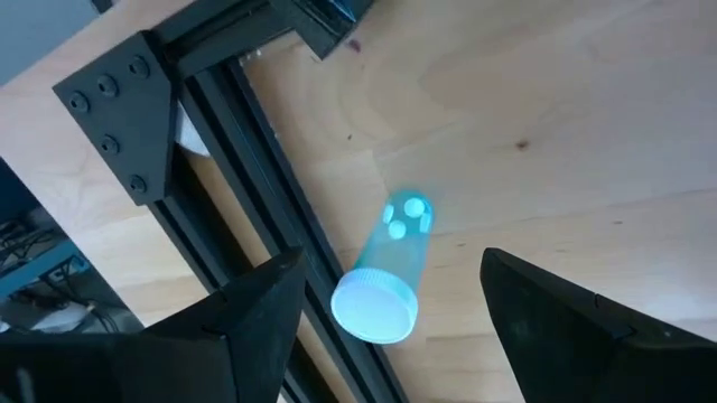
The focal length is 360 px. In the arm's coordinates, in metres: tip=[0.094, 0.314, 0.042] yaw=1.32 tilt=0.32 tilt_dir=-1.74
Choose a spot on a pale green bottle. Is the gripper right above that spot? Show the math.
Pale green bottle: at (387, 274)
Going straight down, the gripper lands at: (396, 266)
Offset right in the picture ≈ -0.002 m
Offset up in the picture ≈ -0.001 m
Picture right, in the arm's axes = (cos(yaw), sin(yaw)) = (cos(1.32), sin(1.32)) = (0.248, 0.969)
Picture up, in the arm's axes = (-sin(yaw), cos(yaw)) = (-0.969, 0.248)
Move = offset right · picture right + offset up · picture up = -0.002 · (0.248, 0.969) + (-0.001) · (-0.969, 0.248) = (0.000, -0.002) m
New position = tip + move = (0.094, 0.314) + (0.000, -0.002) = (0.094, 0.312) m
Length of the move = √(0.000² + (-0.002)²) = 0.002 m
Lined up (within 0.02 m)? 0.002 < 0.02, so yes
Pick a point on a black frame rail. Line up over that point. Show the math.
Black frame rail: at (270, 202)
Going straight down, the gripper lands at: (396, 266)
Offset right in the picture ≈ -0.064 m
Offset up in the picture ≈ 0.002 m
Picture right, in the arm's axes = (cos(yaw), sin(yaw)) = (cos(1.32), sin(1.32)) = (0.248, 0.969)
Picture up, in the arm's axes = (-sin(yaw), cos(yaw)) = (-0.969, 0.248)
Move = offset right · picture right + offset up · picture up = -0.064 · (0.248, 0.969) + 0.002 · (-0.969, 0.248) = (-0.018, -0.062) m
New position = tip + move = (0.094, 0.314) + (-0.018, -0.062) = (0.076, 0.252) m
Length of the move = √((-0.018)² + (-0.062)²) = 0.065 m
Lined up before moving (within 0.02 m)? 0.065 ≥ 0.02, so no
